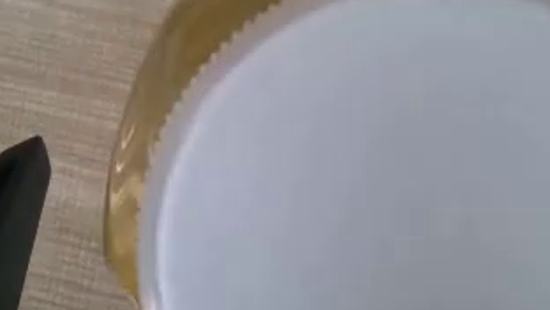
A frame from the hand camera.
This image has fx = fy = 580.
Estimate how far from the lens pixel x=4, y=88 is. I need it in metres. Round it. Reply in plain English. Pixel x=4, y=88 sits about 0.20 m away.
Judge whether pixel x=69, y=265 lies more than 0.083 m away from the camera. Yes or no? yes
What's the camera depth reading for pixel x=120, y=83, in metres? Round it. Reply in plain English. It's about 0.20 m away.
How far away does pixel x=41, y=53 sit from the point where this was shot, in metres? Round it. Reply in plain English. About 0.20 m.
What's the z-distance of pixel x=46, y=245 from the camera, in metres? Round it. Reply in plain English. Around 0.20 m.
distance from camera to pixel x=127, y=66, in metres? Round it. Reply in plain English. The camera is 0.20 m from pixel x=127, y=66.
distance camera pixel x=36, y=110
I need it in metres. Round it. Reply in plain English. It's 0.20 m away.
